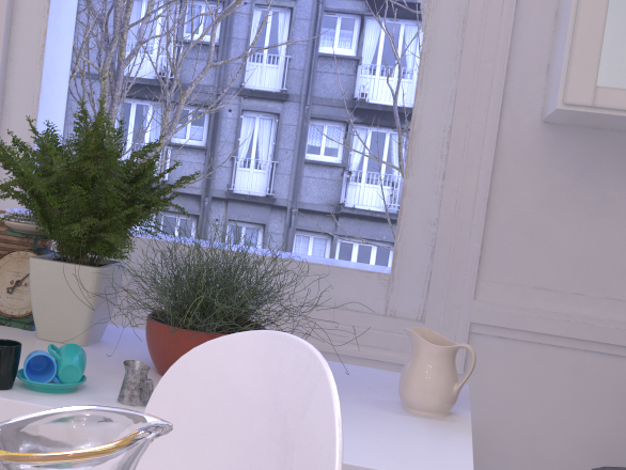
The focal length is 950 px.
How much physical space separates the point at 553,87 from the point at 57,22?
1.38 m

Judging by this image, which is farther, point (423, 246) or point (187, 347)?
point (423, 246)

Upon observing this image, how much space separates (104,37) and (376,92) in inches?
77.1

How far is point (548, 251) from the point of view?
236 centimetres

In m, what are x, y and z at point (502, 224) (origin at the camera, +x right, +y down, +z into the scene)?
(0.47, -0.03, 2.38)

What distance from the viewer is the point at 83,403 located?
1.55 m

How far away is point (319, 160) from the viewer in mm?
5806

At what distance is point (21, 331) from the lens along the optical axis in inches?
80.2

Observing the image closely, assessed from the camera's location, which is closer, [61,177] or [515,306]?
[61,177]

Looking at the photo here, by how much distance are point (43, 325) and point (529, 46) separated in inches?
52.4

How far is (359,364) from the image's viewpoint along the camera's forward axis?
2450 millimetres

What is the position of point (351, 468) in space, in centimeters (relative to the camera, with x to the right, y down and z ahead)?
(6, 35, 143)

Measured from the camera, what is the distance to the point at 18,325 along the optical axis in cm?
207

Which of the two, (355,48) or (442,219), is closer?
(442,219)

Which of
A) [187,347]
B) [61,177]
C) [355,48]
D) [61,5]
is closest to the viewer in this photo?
[187,347]

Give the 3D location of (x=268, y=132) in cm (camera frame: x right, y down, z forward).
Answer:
(-28, -63, 585)

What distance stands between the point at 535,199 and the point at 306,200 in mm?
3522

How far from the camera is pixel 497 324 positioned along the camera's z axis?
2369 millimetres

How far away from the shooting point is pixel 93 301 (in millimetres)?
1939

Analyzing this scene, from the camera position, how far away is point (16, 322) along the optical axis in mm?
2075

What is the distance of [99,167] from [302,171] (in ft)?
13.2

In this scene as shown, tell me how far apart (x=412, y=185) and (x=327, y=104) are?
134 inches

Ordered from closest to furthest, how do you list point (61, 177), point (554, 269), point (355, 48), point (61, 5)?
point (61, 177), point (554, 269), point (61, 5), point (355, 48)
